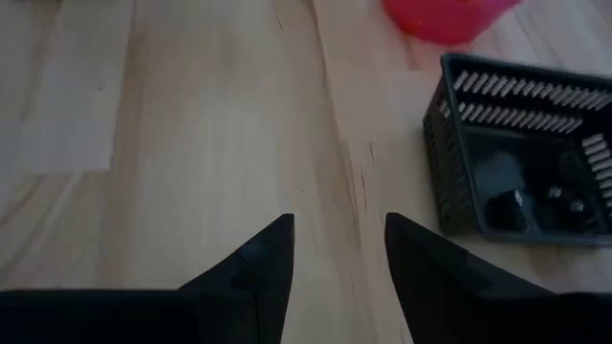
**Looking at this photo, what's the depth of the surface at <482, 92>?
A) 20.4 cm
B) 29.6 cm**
A

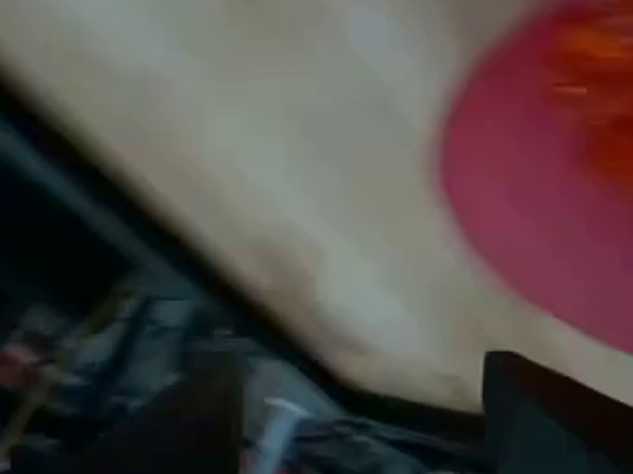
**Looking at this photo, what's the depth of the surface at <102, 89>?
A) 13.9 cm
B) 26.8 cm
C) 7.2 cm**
B

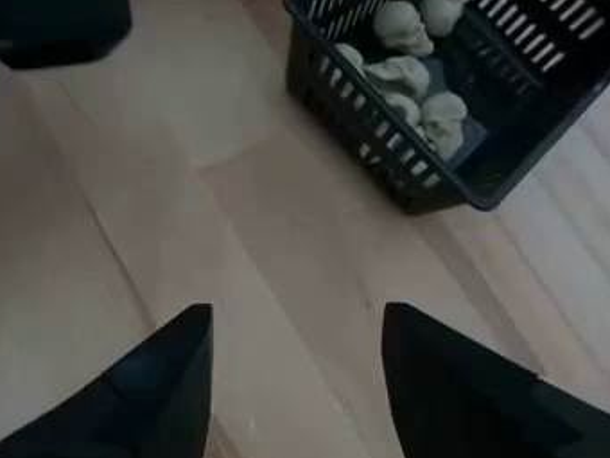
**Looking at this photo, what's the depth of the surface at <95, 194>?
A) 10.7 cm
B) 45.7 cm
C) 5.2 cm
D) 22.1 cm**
D

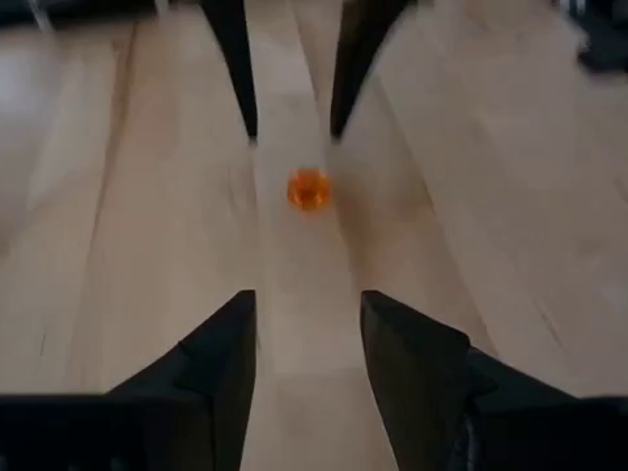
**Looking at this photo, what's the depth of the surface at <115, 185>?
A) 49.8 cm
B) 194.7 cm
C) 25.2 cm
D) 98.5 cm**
C

